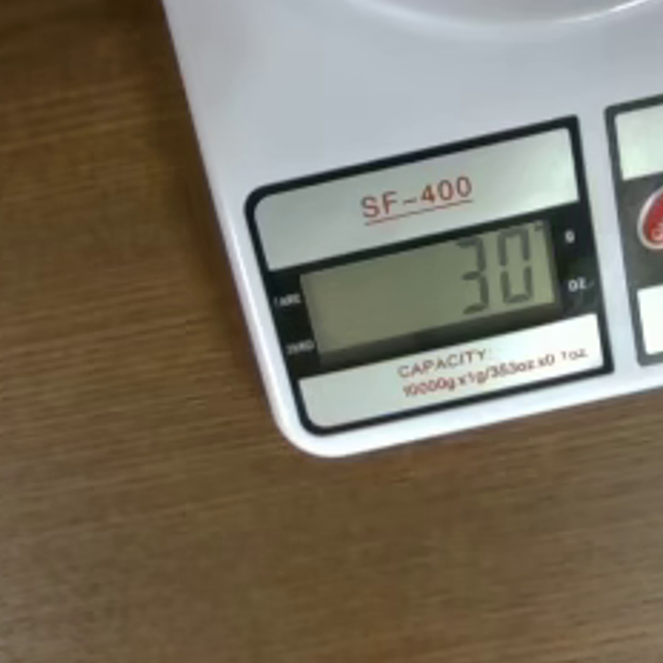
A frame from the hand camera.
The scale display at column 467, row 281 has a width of 0.018m.
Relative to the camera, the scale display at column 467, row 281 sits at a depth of 0.194m.
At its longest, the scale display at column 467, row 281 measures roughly 0.051m.
